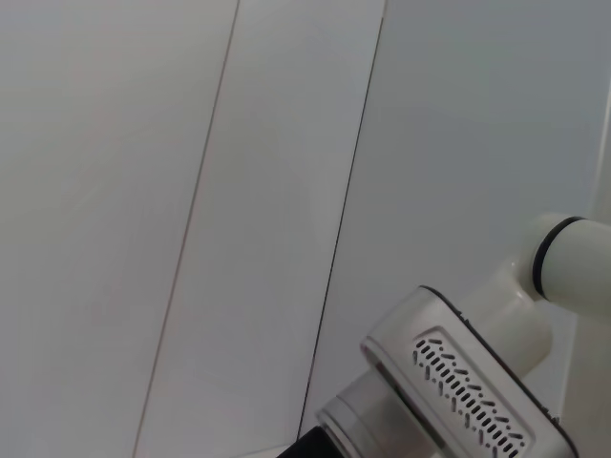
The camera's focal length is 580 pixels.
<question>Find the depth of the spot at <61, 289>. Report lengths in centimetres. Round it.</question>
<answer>54 cm</answer>
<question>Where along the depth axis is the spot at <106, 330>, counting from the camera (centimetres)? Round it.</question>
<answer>59 cm</answer>
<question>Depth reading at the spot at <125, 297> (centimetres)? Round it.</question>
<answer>60 cm</answer>
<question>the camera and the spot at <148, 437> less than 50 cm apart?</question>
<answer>Nope</answer>
